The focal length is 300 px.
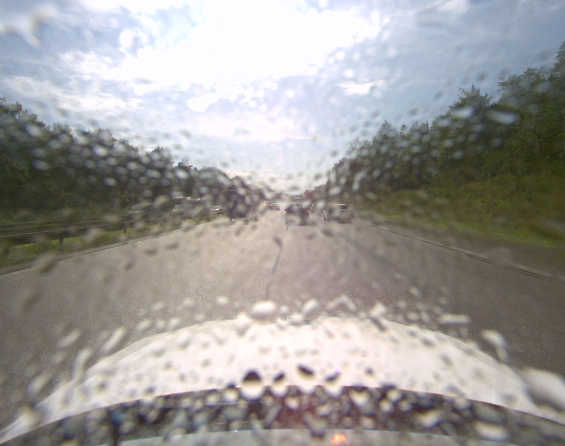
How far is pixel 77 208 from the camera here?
47.9 meters

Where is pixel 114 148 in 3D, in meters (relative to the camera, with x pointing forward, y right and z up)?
(68.30, -37.55, 16.69)

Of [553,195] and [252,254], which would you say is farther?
[553,195]

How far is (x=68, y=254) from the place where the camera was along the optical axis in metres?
9.92

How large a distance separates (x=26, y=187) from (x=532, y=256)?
164 feet

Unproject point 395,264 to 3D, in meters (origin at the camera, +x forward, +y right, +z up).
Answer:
(7.50, 2.81, -0.99)

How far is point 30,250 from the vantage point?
30.5ft

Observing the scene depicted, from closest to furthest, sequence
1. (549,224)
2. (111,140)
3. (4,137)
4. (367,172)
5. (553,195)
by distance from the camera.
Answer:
(549,224) → (553,195) → (4,137) → (367,172) → (111,140)

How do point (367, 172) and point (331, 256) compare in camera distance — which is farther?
point (367, 172)

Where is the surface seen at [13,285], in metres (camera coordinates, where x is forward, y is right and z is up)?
(6.22, -5.27, -1.20)

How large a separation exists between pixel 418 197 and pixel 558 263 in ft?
89.9

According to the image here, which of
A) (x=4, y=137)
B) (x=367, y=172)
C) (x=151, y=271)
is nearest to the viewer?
(x=151, y=271)

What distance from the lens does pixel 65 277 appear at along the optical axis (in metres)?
6.65

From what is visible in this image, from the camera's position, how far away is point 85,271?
7.20 metres

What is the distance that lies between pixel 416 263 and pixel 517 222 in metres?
11.9

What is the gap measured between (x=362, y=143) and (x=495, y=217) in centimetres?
5367

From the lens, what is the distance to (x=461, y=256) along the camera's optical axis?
830 cm

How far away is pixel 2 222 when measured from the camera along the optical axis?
33.7 metres

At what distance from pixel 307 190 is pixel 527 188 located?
146 feet

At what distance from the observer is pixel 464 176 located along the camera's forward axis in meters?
28.2

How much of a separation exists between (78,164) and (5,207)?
22.7 meters

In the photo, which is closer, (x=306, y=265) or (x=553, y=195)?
(x=306, y=265)

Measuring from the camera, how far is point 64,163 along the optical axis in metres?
56.7
